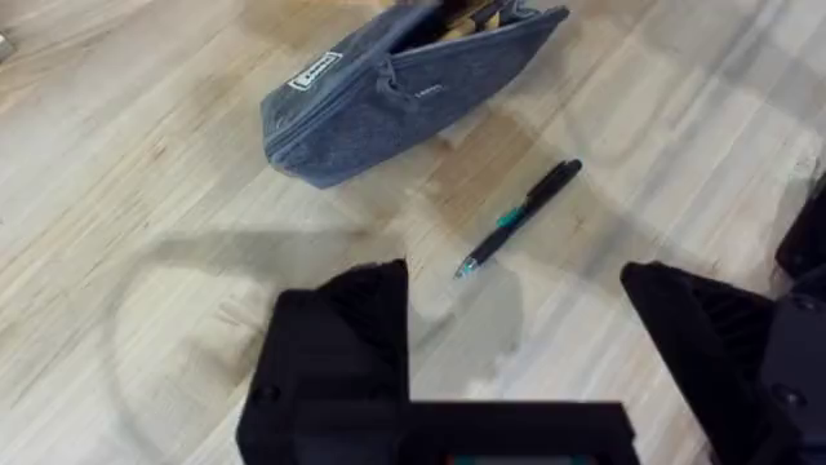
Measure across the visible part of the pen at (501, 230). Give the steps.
Actual size ≈ 14.4 cm
Edge pixels: (454, 276), (576, 160)
Size in the image = √((576 − 454)² + (276 − 160)²) = 168 px
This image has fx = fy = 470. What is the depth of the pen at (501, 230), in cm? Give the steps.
Depth = focal length × actual size ÷ size in the image = 470 × 14.4 ÷ 168 = 40.3 cm
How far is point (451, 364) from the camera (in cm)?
35.7
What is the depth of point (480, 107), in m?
0.389
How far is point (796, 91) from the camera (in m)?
0.478
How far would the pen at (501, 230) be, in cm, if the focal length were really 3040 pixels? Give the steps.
Depth = focal length × actual size ÷ size in the image = 3040 × 14.4 ÷ 168 = 260.6 cm
